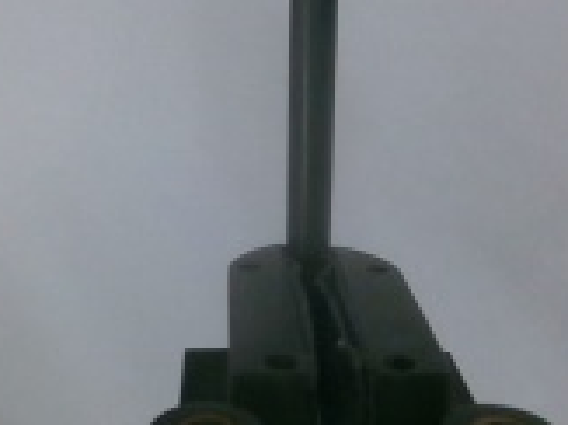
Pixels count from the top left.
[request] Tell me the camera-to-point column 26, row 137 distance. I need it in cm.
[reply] 19.3 cm
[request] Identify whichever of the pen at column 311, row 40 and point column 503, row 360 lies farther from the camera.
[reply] point column 503, row 360
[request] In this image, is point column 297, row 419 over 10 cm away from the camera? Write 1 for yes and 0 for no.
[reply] 0
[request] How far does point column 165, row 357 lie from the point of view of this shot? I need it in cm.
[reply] 17.2 cm
